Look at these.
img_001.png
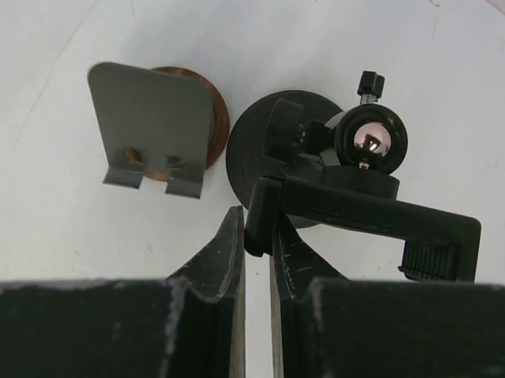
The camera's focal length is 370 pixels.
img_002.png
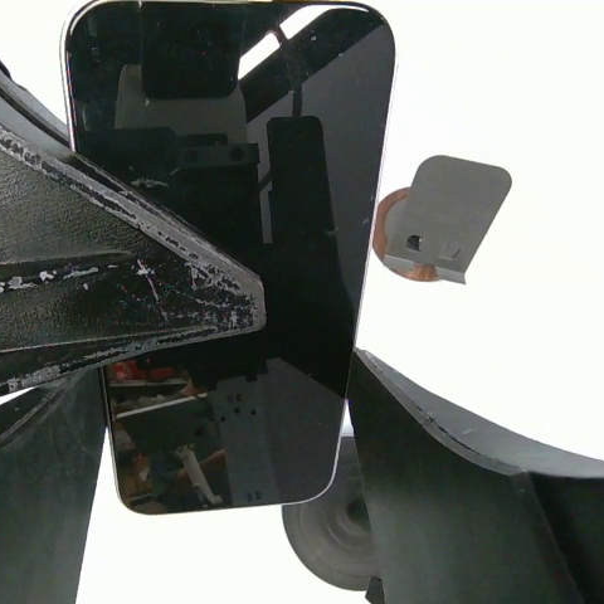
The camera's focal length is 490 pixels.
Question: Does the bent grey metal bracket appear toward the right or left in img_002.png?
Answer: right

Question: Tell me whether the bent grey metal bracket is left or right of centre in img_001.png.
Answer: left

